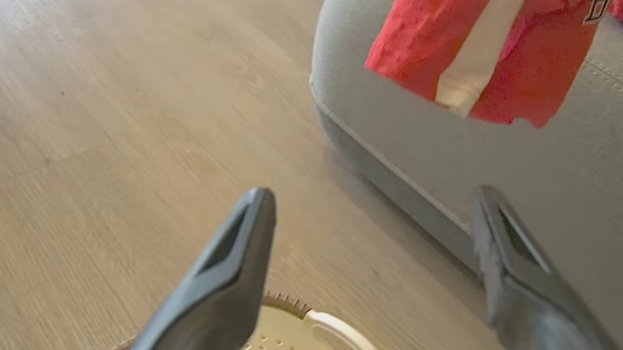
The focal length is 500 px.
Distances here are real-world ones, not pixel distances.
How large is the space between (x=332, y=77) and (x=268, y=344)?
317 mm

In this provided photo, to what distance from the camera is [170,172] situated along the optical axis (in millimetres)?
691

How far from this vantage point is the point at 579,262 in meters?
0.44

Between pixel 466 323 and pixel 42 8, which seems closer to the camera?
pixel 466 323

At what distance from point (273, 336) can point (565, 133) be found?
309 mm

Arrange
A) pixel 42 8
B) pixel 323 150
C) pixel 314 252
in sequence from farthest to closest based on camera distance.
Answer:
pixel 42 8
pixel 323 150
pixel 314 252

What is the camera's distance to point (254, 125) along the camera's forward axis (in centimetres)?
77.6

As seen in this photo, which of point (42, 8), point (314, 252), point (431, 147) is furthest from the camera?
point (42, 8)

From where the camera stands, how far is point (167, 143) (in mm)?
725

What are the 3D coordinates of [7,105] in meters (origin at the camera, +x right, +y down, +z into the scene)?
(-0.414, -0.098, 0.734)

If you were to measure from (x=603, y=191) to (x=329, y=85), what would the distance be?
13.45 inches

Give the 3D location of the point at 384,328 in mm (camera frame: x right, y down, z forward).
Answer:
(84, 177, 577)

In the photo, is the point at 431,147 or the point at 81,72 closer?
the point at 431,147

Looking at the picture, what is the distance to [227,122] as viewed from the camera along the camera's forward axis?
0.77 meters

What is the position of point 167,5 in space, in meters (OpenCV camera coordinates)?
(-0.271, -0.323, 0.960)

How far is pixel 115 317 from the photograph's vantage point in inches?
21.71

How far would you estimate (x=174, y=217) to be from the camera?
0.65 meters

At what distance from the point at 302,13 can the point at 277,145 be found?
40.2 centimetres

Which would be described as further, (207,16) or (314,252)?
(207,16)

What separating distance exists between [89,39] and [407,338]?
0.69 metres

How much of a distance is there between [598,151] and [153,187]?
1.722 feet

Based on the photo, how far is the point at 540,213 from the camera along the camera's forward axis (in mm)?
453

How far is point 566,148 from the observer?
1.352 feet
